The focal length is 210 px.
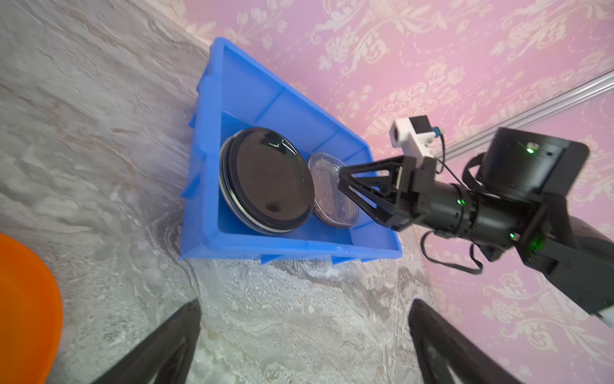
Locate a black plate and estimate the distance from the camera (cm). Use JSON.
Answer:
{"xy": [269, 179], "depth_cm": 31.2}

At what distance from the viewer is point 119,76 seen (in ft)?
0.84

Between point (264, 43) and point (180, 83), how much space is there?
0.19m

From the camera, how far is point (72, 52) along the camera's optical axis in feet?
0.76

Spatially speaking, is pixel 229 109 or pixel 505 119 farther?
pixel 505 119

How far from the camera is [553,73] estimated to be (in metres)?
0.55

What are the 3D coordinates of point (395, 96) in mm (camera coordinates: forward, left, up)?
(565, -239, 227)

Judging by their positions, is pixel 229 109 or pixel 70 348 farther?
pixel 229 109

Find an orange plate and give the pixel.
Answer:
(27, 305)

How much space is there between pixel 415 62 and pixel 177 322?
59.6cm

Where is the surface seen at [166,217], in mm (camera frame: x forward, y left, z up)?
(232, 149, -29)

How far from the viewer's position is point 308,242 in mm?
229

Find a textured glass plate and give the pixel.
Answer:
[328, 193]

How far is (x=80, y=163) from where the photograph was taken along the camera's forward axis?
19.9 centimetres

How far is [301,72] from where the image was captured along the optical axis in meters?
0.48

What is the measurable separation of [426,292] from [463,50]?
61.4 cm

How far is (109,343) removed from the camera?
17.0 centimetres

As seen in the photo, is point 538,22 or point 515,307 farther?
point 515,307

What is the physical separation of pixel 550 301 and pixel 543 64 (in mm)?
567

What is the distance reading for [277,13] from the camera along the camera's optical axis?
381 millimetres
